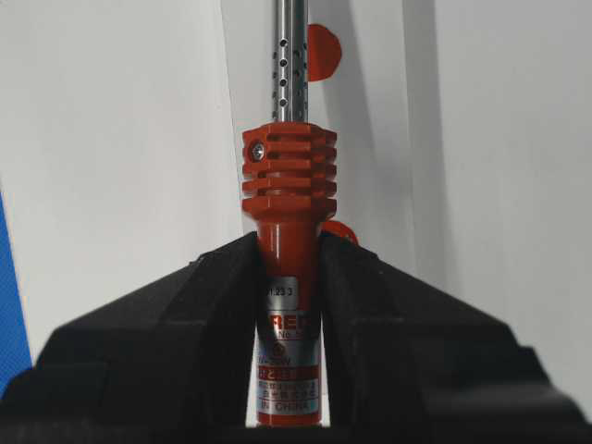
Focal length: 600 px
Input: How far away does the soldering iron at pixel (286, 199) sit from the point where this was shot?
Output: 14.3 centimeters
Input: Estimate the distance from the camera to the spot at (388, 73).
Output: 18.8 centimeters
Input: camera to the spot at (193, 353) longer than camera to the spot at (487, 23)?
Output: Nope
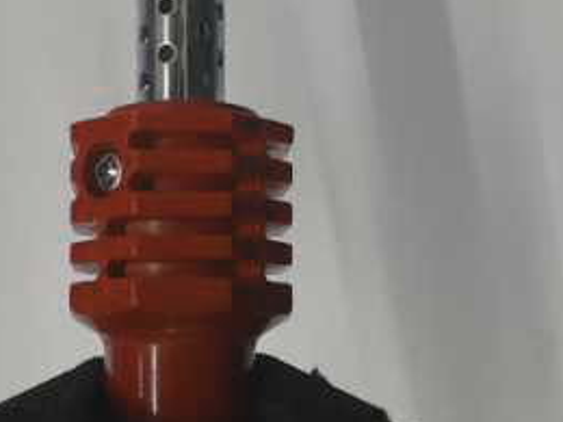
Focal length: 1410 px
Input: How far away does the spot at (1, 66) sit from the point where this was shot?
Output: 20.7 centimeters
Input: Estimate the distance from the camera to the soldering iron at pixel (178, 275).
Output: 14.3 centimeters
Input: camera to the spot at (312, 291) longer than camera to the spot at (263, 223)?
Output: Yep
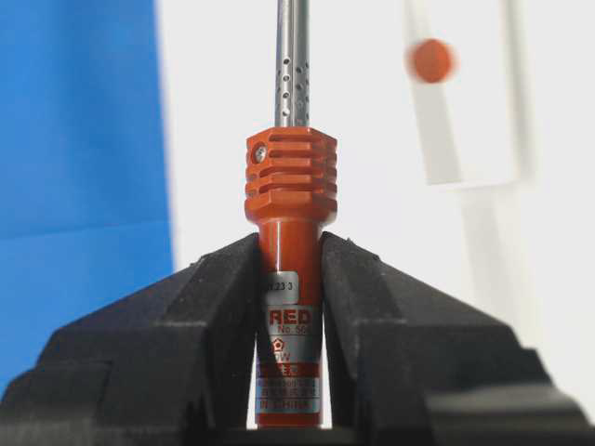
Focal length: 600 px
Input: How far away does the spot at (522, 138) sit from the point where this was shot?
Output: 24.9 centimeters
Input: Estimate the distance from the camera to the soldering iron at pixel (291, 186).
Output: 14.6 centimeters
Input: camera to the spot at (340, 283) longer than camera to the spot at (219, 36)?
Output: Nope
